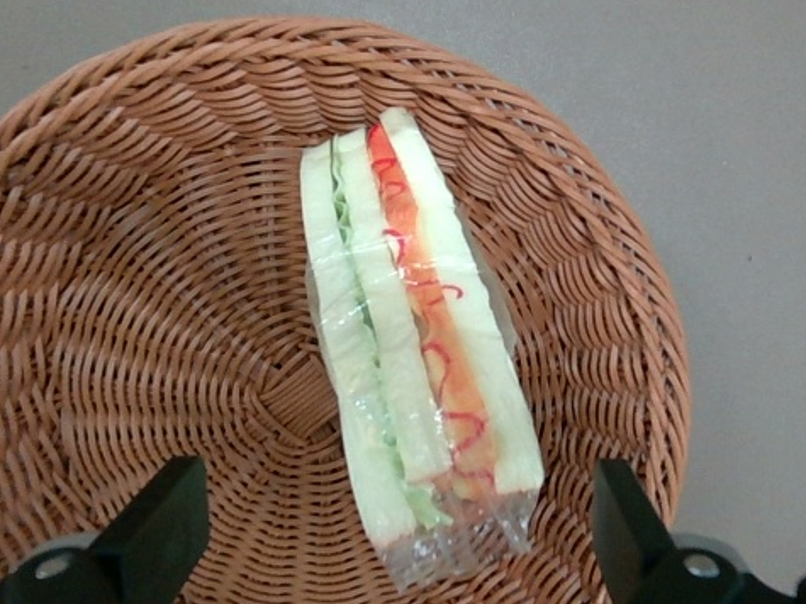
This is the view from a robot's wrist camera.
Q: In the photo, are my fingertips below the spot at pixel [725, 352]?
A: yes
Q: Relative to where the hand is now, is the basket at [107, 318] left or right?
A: left
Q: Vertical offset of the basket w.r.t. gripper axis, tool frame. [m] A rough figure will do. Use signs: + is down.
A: -0.01
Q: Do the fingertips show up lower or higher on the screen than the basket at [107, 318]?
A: lower
